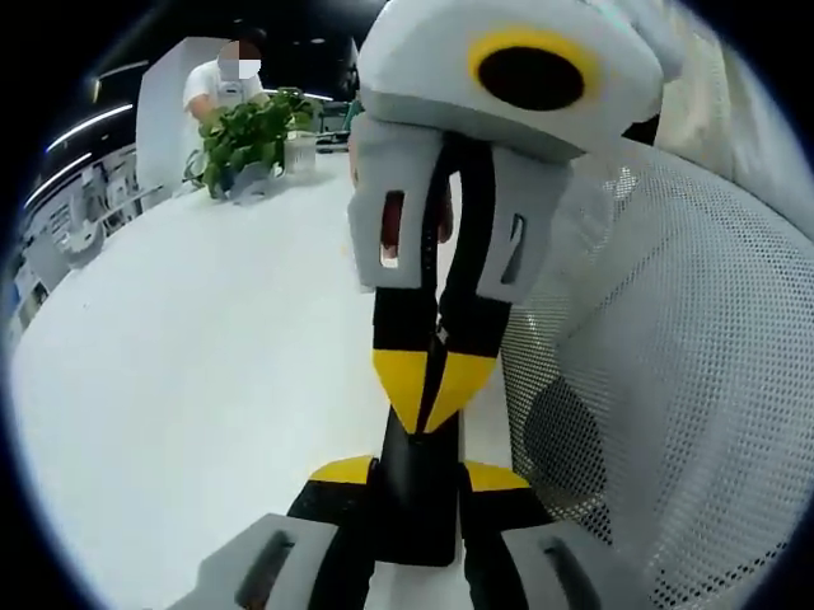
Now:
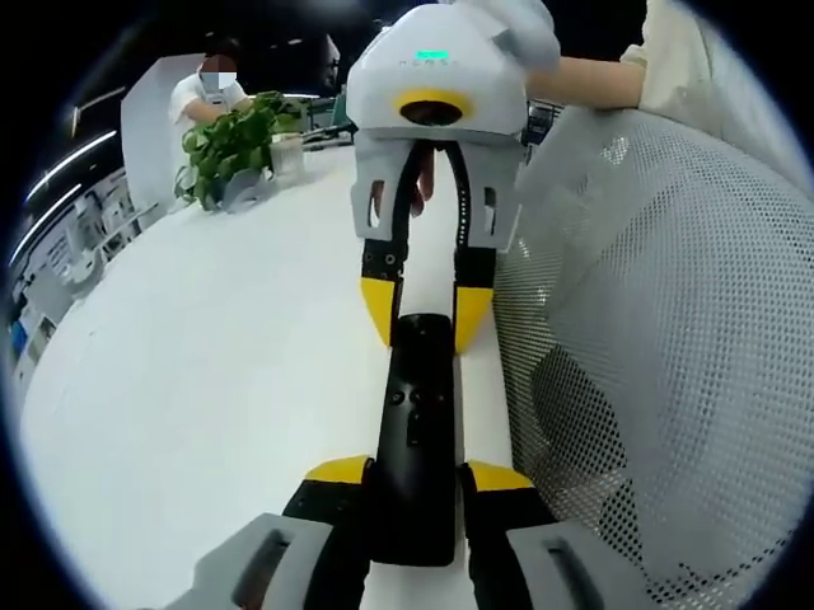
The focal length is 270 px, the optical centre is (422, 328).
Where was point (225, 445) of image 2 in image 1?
[221, 435]
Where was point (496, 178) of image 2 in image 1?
moved
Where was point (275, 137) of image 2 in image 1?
[291, 134]
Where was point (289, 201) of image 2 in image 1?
[297, 200]
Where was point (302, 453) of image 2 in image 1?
[303, 448]
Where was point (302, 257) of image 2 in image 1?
[309, 256]
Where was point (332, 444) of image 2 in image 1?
[336, 441]
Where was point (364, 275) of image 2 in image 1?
moved
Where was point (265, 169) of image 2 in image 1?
[275, 165]
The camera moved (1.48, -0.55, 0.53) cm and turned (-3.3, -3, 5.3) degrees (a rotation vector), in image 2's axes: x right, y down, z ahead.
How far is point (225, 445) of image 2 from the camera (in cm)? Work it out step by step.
In image 1: (221, 435)
Lens distortion: too large to triangulate
Estimated depth: about 12.0 cm
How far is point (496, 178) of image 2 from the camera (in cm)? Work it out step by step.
In image 1: it moved, so can't triangulate
Estimated depth: about 13.3 cm
